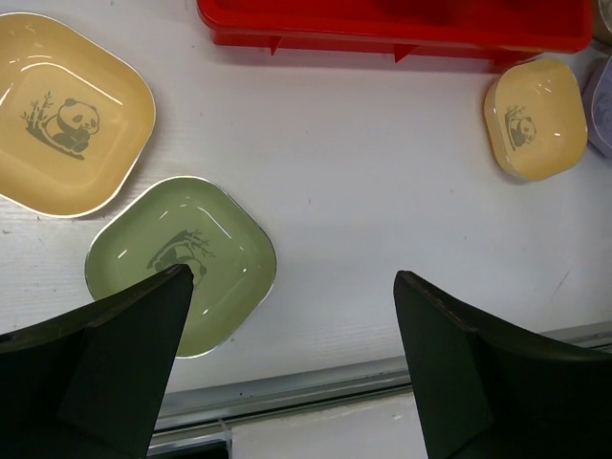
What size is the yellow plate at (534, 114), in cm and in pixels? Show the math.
Real size: about 14.2 cm
Opposite edges: (522, 64), (550, 175)
Apparent size = sqrt((550 - 522)^2 + (175 - 64)^2) = 114 px
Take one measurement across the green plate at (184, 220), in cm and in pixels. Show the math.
Real size: about 14.4 cm
Opposite edges: (124, 210), (239, 324)
Apparent size = sqrt((239 - 124)^2 + (324 - 210)^2) = 162 px
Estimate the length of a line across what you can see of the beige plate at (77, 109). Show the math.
Real size: about 15.0 cm
Opposite edges: (77, 32), (77, 215)
Apparent size = 215 - 32 = 183 px
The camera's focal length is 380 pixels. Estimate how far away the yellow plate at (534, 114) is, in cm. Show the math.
Depth = focal length * real size / apparent size = 380 * 14.2 / 114 = 47.3 cm
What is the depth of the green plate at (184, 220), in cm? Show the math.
Depth = focal length * real size / apparent size = 380 * 14.4 / 162 = 33.8 cm
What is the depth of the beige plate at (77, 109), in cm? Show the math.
Depth = focal length * real size / apparent size = 380 * 15.0 / 183 = 31.1 cm
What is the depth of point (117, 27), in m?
0.34
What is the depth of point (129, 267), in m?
0.34
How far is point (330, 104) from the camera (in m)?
0.41
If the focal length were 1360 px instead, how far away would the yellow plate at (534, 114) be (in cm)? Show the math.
Depth = focal length * real size / apparent size = 1360 * 14.2 / 114 = 169.4 cm
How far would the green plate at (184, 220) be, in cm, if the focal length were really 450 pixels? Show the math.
Depth = focal length * real size / apparent size = 450 * 14.4 / 162 = 40.0 cm
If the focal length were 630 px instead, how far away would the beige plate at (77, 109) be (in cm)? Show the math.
Depth = focal length * real size / apparent size = 630 * 15.0 / 183 = 51.6 cm
